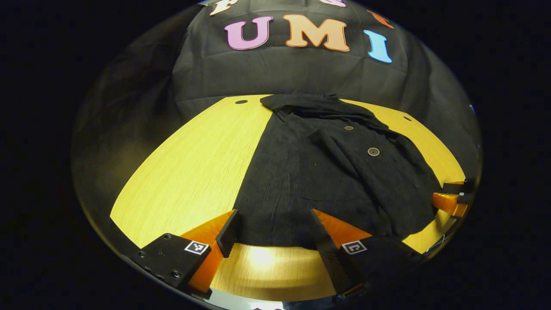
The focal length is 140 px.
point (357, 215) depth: 5 in.
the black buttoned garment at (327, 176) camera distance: 7 in.
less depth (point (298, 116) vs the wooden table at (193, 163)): The wooden table at (193, 163).
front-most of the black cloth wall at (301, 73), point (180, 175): Point (180, 175).
